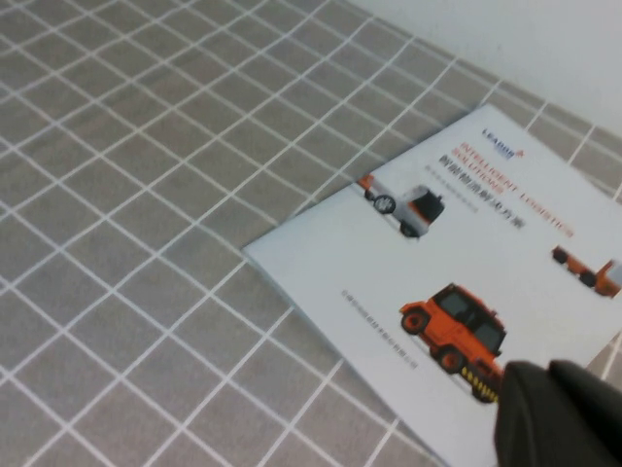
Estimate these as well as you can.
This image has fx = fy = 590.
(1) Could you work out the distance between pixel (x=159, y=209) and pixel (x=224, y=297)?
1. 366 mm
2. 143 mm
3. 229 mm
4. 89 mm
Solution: 4
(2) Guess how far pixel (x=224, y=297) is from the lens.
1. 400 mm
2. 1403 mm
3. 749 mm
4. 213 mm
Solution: 1
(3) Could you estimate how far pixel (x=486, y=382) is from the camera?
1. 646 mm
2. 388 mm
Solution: 2
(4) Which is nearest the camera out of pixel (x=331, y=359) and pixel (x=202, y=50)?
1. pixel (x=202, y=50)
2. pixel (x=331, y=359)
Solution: 2
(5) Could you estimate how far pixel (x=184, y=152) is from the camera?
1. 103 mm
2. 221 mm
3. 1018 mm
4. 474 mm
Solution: 4
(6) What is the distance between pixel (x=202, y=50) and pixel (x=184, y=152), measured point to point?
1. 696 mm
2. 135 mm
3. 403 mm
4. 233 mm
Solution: 2
